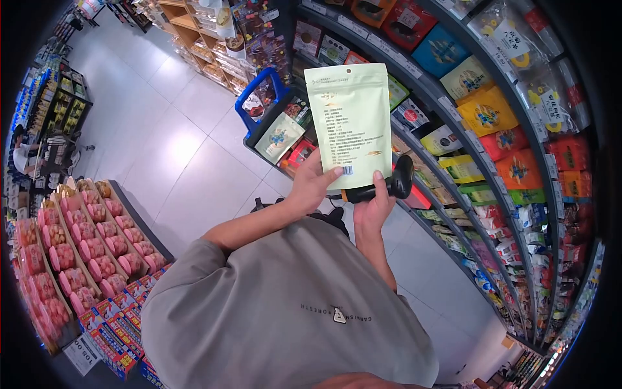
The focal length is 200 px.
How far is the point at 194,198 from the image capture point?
54.58 inches

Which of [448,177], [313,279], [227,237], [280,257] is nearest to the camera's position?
[313,279]

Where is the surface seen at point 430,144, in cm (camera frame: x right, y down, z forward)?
(53.9, -21.9, 72.1)

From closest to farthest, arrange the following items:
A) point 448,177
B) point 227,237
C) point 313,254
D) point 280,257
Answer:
point 280,257
point 313,254
point 227,237
point 448,177

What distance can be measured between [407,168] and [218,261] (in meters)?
0.40

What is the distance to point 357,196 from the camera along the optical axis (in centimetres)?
39.3

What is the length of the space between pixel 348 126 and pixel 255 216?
0.24 m

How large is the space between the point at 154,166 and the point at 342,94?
1717mm

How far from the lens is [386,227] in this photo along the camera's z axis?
5.247 feet

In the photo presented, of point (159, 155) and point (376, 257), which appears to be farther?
point (159, 155)

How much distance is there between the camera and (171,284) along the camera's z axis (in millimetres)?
182

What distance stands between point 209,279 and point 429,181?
3.781 ft

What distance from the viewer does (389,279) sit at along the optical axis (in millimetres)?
414

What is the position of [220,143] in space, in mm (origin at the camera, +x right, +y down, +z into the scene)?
(-661, -397, 1401)

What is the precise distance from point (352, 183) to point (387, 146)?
101 mm

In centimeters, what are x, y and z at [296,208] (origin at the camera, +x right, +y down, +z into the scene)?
(-1.6, 2.4, 35.3)

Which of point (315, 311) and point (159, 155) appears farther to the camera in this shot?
point (159, 155)

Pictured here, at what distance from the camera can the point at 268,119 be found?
87.8 cm

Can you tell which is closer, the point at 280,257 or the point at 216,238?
the point at 280,257

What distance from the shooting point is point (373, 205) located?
36.4cm

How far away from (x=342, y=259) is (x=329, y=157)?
0.19 m

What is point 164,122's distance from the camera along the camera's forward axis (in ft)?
4.41

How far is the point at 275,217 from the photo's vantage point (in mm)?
374
